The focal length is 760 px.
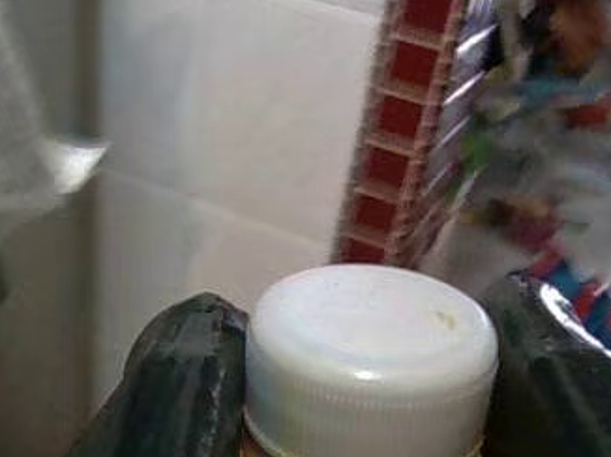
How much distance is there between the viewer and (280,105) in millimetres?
748

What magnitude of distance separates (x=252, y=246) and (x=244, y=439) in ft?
2.436

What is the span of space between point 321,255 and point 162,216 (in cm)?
19.4

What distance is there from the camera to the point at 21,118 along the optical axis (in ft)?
1.722

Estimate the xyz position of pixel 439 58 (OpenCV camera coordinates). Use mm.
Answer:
(113, -144, 659)

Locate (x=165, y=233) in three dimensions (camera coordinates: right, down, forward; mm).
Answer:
(-159, 6, 861)

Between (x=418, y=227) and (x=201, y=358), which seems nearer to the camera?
(x=201, y=358)

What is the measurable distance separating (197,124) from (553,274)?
1.159 meters

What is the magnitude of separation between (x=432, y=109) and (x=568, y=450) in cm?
63.1

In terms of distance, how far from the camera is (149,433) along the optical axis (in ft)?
0.209

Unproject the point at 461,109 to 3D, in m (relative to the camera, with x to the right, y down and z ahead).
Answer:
(0.156, -0.119, 0.777)

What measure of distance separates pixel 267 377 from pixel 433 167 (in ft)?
2.247

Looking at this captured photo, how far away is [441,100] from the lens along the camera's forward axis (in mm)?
676

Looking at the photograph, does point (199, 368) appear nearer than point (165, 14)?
Yes

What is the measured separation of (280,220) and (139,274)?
209 millimetres

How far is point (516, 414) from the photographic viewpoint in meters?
0.074

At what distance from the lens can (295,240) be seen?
79.6 cm

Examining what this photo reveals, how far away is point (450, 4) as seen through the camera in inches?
25.20

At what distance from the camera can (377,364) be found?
0.072 meters

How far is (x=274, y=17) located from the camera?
0.720 metres

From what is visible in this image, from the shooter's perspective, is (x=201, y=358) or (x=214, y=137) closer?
(x=201, y=358)
